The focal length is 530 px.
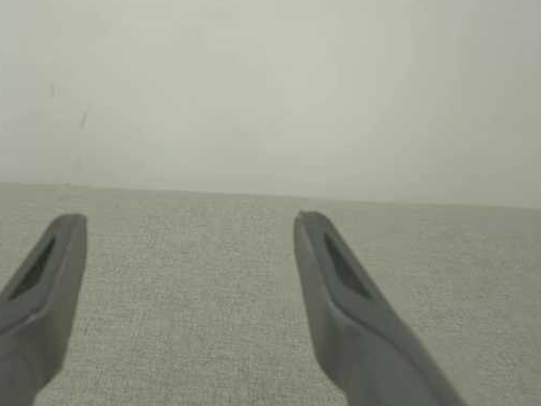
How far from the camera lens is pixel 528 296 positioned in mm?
336

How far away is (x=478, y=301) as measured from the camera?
0.326m

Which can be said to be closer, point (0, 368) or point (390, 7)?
point (0, 368)

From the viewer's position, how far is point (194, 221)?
388 millimetres

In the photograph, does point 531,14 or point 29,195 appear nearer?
point 29,195

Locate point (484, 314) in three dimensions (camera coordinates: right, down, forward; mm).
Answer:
(120, 63, 316)

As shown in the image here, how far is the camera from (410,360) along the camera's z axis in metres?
0.073

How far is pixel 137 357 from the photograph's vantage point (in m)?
0.261

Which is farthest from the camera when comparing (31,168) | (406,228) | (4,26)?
(31,168)

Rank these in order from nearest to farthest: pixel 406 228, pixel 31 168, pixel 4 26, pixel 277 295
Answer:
pixel 277 295
pixel 406 228
pixel 4 26
pixel 31 168

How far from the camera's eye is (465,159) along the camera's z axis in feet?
2.015

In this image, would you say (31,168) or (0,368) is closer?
(0,368)

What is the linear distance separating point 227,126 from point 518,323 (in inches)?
14.27

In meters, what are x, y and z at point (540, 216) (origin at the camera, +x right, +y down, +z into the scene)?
(0.209, 0.010, 0.434)

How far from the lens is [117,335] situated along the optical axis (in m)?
0.272

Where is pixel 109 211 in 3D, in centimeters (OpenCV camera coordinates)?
(-12.4, 0.7, 39.2)

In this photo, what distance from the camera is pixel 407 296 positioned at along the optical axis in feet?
1.057

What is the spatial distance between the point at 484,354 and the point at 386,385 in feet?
0.797

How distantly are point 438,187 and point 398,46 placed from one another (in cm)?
17.4

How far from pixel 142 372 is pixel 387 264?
0.174 m

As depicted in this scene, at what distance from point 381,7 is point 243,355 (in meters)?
0.398

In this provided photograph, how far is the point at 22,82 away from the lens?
0.546 metres
